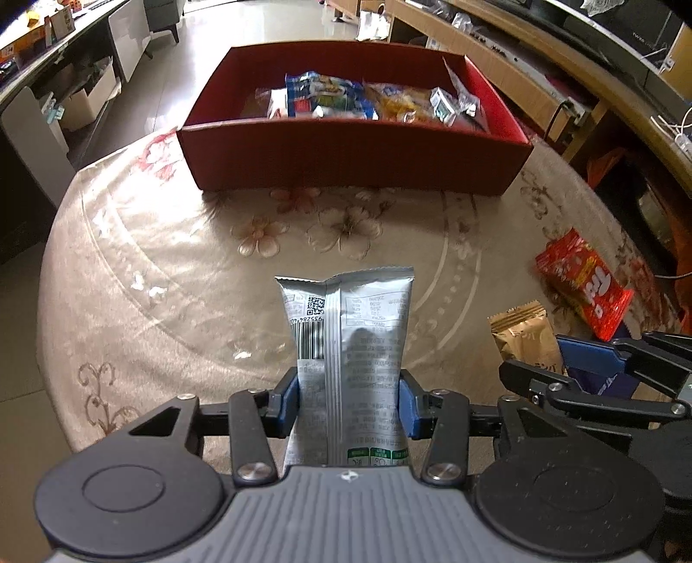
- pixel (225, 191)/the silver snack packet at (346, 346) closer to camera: the silver snack packet at (346, 346)
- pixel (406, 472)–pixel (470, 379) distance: 0.159 m
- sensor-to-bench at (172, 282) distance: 0.213 m
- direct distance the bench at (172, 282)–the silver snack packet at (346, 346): 0.154 m
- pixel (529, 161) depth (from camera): 0.310 m
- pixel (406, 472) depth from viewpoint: 0.064 m
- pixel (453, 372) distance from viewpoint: 0.207 m
